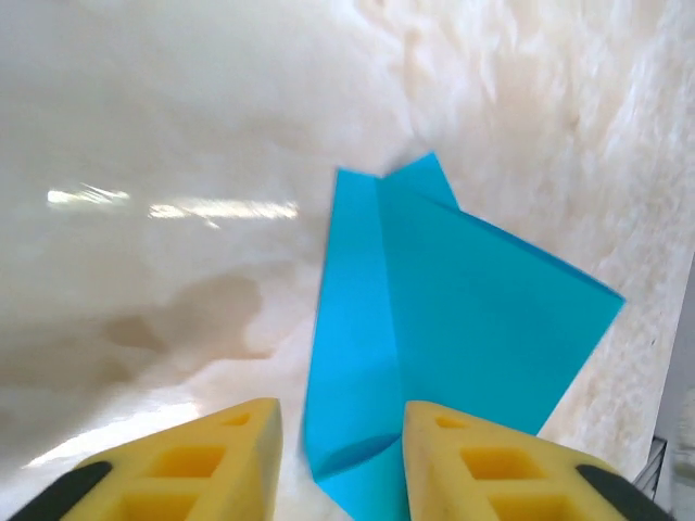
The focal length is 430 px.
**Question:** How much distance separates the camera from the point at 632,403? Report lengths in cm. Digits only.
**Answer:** 42.9

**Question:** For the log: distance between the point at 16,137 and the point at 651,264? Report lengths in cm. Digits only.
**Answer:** 45.3

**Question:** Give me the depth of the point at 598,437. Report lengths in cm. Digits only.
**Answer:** 37.3

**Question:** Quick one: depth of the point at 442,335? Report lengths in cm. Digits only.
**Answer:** 14.0

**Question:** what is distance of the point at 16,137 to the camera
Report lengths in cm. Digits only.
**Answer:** 7.9

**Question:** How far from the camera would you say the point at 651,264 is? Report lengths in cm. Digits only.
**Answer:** 37.9

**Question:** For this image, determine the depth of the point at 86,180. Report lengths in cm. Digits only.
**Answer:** 8.7

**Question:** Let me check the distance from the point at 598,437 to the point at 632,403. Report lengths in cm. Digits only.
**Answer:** 8.9

